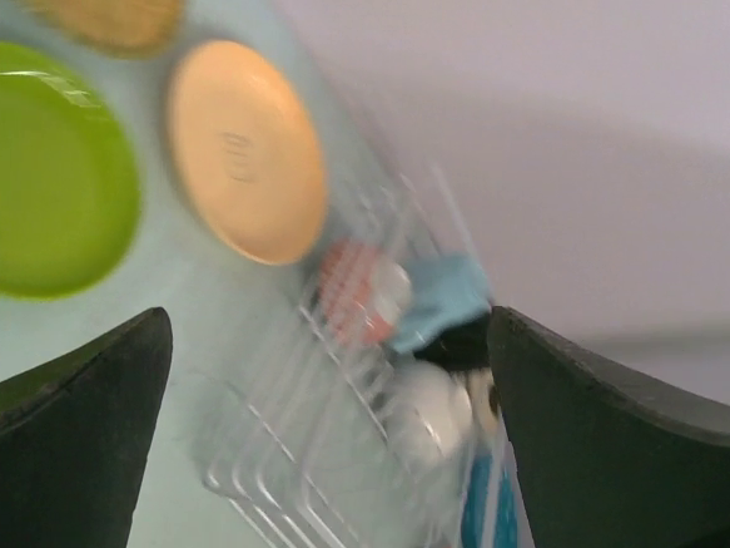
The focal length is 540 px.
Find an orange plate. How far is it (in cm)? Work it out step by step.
Position in the image: (248, 159)
Opposite edges: (200, 47), (293, 261)
Size in pixels = sqrt((293 - 200)^2 + (261 - 47)^2) = 233 px
True size ≈ 19.7 cm
Depth = focal length * true size / size in pixels = 540 * 19.7 / 233 = 45.7 cm
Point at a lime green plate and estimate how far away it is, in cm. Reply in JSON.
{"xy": [5, 168], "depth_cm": 30.7}
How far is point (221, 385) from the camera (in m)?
0.423
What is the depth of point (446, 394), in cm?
57.9
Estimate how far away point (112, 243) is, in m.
0.350
